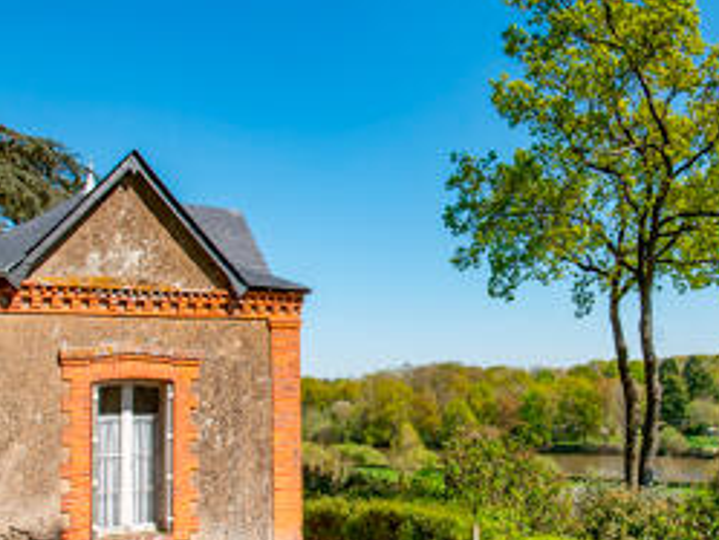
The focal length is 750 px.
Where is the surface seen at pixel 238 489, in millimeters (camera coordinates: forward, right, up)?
(11063, -1717, -3227)

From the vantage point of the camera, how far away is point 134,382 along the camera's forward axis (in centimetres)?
1098

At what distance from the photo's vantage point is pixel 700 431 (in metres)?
57.4

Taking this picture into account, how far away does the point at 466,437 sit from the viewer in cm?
1490

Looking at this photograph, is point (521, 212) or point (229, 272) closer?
point (229, 272)

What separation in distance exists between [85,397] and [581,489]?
8827mm

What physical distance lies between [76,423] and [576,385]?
5468 cm

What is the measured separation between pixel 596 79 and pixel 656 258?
4726 millimetres

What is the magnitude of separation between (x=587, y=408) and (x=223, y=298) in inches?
1933

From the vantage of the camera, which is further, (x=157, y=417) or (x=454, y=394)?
(x=454, y=394)

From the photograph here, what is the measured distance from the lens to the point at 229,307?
11.4 metres

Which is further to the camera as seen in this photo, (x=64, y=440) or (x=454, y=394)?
(x=454, y=394)

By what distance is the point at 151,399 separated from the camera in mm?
11185

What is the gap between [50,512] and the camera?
10.3 m

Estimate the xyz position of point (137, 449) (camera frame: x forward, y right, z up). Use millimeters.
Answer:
(11014, -3075, -2575)

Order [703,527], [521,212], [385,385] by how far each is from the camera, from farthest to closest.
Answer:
[385,385]
[521,212]
[703,527]

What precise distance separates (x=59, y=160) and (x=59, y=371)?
59.2 ft

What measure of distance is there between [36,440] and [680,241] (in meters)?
15.1

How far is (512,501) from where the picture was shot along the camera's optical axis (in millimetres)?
13584

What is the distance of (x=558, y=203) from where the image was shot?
62.4 ft

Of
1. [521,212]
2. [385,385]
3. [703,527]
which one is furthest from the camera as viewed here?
[385,385]

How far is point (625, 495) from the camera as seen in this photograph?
11.9 meters

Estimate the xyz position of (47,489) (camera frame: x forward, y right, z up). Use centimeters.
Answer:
(1030, -401, -292)
